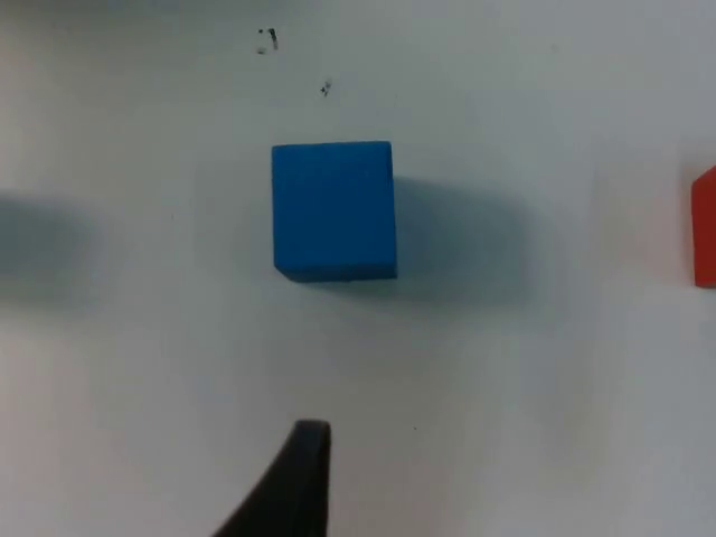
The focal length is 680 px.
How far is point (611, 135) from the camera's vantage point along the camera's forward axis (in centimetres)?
32.3

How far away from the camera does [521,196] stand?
322 mm

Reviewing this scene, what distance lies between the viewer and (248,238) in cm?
33.0

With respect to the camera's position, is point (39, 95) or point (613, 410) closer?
point (613, 410)

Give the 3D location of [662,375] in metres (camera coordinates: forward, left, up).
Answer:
(0.305, -0.136, -0.039)

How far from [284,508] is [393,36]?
11.69 inches

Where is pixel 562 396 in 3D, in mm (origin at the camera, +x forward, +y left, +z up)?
(307, -92, -49)

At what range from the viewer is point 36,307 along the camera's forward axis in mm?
333

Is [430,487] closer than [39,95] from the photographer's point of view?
Yes

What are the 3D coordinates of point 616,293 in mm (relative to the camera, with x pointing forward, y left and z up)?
(312, -118, -2)

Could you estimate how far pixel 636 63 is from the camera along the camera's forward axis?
1.075ft

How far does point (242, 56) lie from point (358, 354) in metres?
0.16

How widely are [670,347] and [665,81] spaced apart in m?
0.13

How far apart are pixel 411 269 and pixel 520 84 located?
0.342 feet

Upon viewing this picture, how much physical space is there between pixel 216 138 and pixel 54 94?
0.288ft

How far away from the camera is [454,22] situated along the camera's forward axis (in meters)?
0.34

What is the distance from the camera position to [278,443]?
314 mm

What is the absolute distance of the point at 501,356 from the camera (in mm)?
312

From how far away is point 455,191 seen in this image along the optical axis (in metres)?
0.33

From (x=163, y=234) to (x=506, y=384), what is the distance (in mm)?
178
